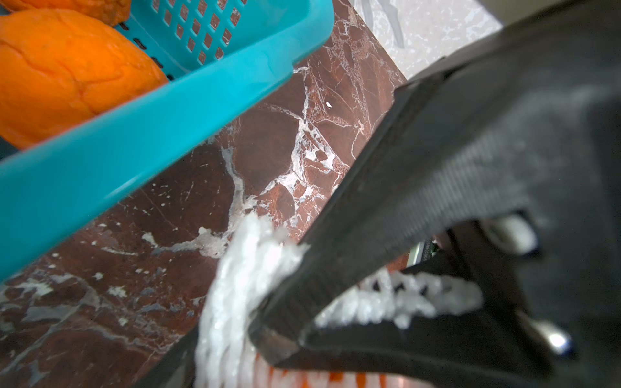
Operator: Is less or more of the blue basket at <188, 34> found on the photo's right half than on its left half?
Robot: less
Operator: Reading the camera's view from left to right, is the gripper reached after the orange at <72, 68>?
Robot: yes
Operator: If this image were rotated 180 degrees, which side of the orange at <72, 68> would the gripper be on, left or right?
Robot: left
